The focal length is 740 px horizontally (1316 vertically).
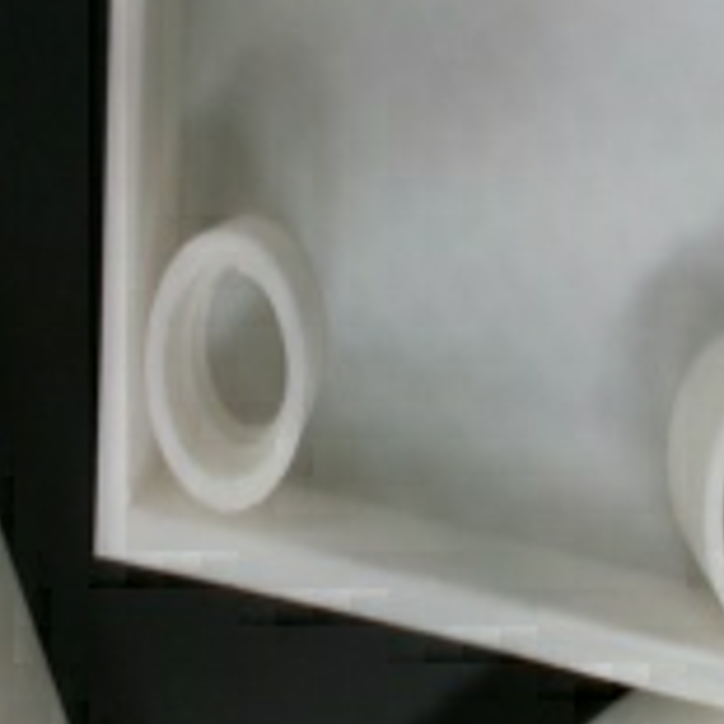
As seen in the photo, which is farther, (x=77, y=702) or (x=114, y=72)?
(x=77, y=702)

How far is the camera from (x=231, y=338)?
0.176 m

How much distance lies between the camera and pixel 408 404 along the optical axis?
175 millimetres

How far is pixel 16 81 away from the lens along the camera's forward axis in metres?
0.176

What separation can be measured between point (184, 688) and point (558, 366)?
102mm

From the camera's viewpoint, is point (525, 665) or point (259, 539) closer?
point (259, 539)

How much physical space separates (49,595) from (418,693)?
0.092 meters

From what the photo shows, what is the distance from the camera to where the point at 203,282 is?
157 mm

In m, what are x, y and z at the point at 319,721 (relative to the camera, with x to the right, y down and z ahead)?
(-0.010, 0.051, 0.184)

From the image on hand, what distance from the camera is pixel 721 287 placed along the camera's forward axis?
0.166 m

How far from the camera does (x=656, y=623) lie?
156mm

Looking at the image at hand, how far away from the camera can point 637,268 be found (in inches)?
6.57

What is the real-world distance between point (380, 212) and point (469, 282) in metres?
0.023

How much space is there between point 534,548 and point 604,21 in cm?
7.0

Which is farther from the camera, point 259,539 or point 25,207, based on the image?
point 25,207

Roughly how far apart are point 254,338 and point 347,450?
27 mm

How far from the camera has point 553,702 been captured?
178 millimetres

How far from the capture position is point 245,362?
0.176m

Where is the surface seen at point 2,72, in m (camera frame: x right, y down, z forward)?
(-0.083, -0.037, 0.176)

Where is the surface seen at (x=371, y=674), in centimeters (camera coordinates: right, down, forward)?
(0.2, 4.4, 18.2)
